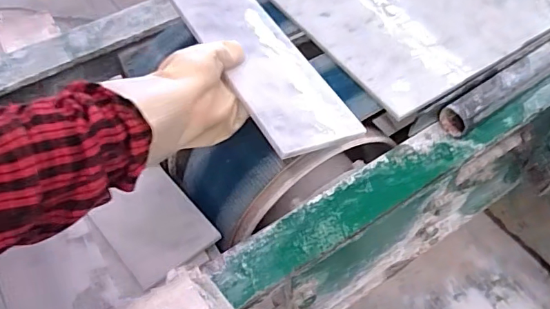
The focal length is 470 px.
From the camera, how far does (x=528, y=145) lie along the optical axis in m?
0.69

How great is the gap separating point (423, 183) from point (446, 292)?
769 mm

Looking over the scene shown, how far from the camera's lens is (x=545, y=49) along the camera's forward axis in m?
0.59

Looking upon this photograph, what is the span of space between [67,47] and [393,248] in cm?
52.0

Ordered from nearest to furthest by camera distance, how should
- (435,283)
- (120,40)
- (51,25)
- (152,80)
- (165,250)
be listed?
(152,80)
(165,250)
(120,40)
(51,25)
(435,283)

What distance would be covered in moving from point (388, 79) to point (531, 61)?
7.11 inches

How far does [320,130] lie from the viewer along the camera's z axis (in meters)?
0.47

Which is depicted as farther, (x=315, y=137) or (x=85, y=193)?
(x=315, y=137)

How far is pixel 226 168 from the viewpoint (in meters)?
0.56

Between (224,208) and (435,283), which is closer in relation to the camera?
(224,208)

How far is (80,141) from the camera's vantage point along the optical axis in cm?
36.7

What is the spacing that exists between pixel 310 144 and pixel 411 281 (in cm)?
86.1

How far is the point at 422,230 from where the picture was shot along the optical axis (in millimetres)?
640

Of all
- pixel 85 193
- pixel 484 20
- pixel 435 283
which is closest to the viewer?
pixel 85 193

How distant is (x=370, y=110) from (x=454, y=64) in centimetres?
12.3

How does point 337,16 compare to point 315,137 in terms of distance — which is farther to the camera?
point 337,16

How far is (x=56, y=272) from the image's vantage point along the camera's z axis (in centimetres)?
130.2

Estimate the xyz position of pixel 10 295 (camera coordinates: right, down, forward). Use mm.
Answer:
(-690, 371, 1259)

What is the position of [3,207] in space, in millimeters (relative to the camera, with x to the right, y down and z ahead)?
(-185, 37, 335)

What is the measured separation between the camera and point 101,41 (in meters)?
0.69

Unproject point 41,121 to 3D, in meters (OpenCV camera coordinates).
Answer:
(-0.168, -0.023, 0.358)

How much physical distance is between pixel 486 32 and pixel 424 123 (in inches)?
6.33

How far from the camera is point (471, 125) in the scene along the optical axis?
53.0cm
